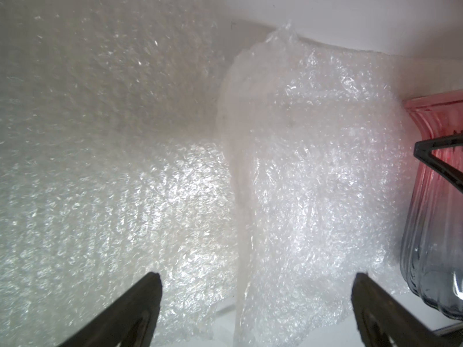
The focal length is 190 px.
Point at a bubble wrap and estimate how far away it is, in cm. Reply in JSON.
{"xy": [295, 165], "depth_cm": 20.5}
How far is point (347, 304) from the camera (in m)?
0.269
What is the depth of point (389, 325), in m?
0.069
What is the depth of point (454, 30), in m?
0.234
